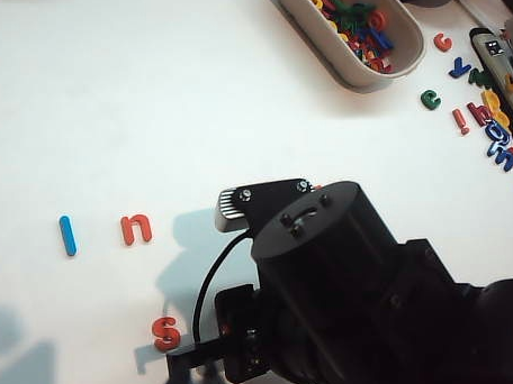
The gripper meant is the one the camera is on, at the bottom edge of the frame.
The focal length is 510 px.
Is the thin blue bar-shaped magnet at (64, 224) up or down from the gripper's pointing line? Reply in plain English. Move the gripper down.
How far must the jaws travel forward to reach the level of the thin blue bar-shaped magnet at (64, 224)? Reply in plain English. 26.4 centimetres in the pointing direction.
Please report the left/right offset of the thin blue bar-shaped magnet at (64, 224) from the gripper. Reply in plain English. 13.4 centimetres left.
